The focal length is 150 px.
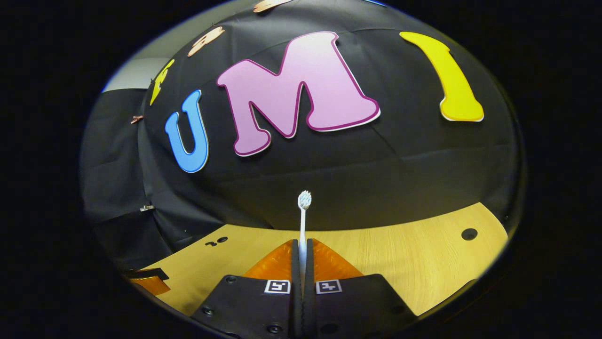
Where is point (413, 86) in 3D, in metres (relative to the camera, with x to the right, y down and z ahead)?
(0.222, -0.197, 0.187)

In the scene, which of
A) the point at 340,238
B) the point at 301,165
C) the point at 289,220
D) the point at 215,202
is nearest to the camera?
the point at 301,165

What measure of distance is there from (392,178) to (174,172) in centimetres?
85.1

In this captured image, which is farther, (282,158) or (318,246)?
(282,158)

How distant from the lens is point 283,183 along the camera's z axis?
1.253 ft

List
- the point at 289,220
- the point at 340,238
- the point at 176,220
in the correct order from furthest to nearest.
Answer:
the point at 176,220 > the point at 289,220 > the point at 340,238

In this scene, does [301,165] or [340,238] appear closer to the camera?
[301,165]

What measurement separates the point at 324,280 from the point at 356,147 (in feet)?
0.889

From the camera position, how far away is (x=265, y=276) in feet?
0.225

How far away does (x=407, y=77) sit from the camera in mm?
184

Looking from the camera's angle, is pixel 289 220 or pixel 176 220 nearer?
pixel 289 220

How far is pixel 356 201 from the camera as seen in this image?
1.120 ft

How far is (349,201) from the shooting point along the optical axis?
347 millimetres

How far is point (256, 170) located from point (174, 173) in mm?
539

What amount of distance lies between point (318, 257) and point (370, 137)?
10.14 inches

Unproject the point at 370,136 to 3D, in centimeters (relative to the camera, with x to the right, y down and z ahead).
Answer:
(13.4, -8.2, 26.5)

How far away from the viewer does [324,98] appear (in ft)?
0.855

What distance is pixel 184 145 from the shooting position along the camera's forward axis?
17.26 inches

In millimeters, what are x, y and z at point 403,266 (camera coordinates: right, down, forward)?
(206, 212, 197)

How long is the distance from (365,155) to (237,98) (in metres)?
0.335

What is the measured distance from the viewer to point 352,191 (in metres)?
0.331

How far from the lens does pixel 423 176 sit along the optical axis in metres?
0.255

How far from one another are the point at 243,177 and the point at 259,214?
167 millimetres
